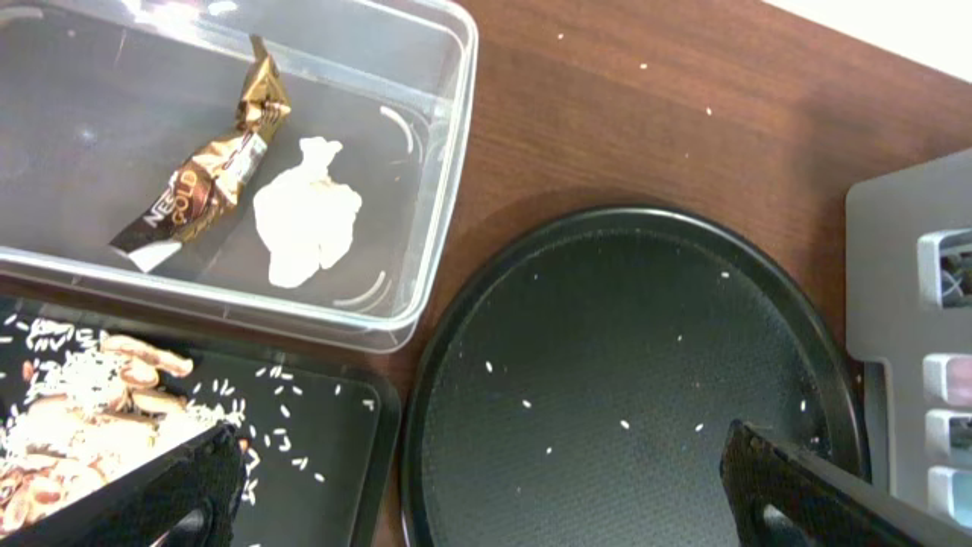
(1) how far left right up down to get on the black tray near [309, 511]
1. left: 10.8 cm / down: 18.9 cm 2. right: 10.8 cm / down: 18.9 cm 3. right: 10.8 cm / up: 18.9 cm 4. left: 10.8 cm / up: 18.9 cm
Solution: 1. left: 10.8 cm / down: 18.9 cm
(2) The gold wrapper near [207, 181] left of the gripper?
1. Yes 2. No
Solution: 1. Yes
(3) How much more must the gripper move forward for its fingers to be level with the black tray near [309, 511]?
1. 13.4 cm 2. 2.9 cm 3. 6.2 cm
Solution: 1. 13.4 cm
(4) How far in front of the end effector tip, along its axis, is the gold wrapper near [207, 181]?
1. 21.7 cm 2. 32.0 cm
Solution: 1. 21.7 cm
